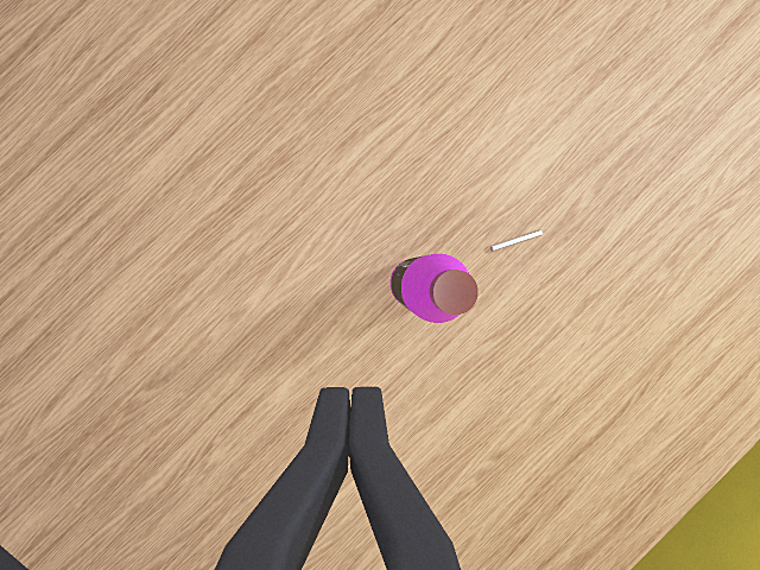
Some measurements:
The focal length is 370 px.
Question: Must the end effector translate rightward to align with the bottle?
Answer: Yes

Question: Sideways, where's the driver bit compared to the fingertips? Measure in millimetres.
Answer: 164 mm right

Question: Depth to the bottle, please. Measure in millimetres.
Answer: 241 mm

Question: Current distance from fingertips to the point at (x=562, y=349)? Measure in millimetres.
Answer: 372 mm

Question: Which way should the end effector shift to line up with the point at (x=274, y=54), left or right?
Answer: Left

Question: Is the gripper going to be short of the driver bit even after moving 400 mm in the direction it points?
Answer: No

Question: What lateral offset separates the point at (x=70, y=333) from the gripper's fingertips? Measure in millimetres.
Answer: 314 mm left

